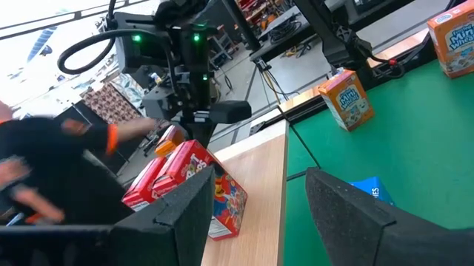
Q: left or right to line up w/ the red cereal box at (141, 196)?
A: Left.
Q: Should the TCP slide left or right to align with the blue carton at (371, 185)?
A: Right.
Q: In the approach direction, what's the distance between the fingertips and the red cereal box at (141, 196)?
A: 16.1 cm.
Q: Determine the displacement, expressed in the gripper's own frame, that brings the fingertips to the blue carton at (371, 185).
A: Right by 14.0 cm, then down by 9.2 cm, then forward by 14.0 cm.
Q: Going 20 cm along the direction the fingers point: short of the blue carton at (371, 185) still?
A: Nope.
